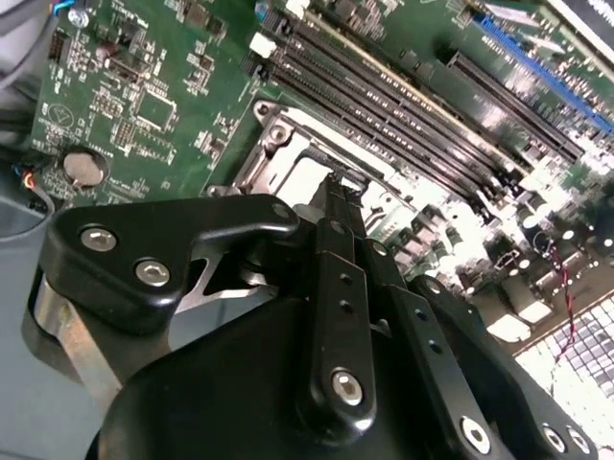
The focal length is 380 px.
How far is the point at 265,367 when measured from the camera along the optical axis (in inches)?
2.67

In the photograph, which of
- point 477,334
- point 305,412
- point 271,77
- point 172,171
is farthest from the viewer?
point 172,171

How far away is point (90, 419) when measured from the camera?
0.162m

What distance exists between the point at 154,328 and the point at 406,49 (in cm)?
15.9

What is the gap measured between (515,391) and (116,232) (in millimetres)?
93

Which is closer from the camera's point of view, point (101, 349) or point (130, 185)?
point (101, 349)

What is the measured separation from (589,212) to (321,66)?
0.178 m

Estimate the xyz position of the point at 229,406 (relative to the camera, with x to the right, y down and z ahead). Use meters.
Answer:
(-0.012, 0.028, 0.059)

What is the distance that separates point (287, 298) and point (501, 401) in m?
0.054

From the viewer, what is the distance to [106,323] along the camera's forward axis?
0.229 feet

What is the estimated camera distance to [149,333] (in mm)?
72

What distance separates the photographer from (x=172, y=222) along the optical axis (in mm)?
87

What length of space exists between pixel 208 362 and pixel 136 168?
171 millimetres

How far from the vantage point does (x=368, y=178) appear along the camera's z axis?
8.02 inches

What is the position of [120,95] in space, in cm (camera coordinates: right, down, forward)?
(-9.0, -6.5, 18.4)

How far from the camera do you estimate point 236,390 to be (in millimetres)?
62

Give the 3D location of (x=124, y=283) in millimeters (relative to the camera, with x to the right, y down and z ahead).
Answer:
(-32, 10, 67)

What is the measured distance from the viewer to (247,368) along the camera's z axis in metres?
0.066

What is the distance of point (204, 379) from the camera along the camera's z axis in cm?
6.1

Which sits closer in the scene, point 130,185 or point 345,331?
point 345,331

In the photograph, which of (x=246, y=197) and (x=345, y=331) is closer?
(x=345, y=331)

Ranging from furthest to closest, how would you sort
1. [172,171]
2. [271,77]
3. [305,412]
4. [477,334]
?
1. [172,171]
2. [271,77]
3. [477,334]
4. [305,412]

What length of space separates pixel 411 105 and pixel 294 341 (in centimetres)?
14.3
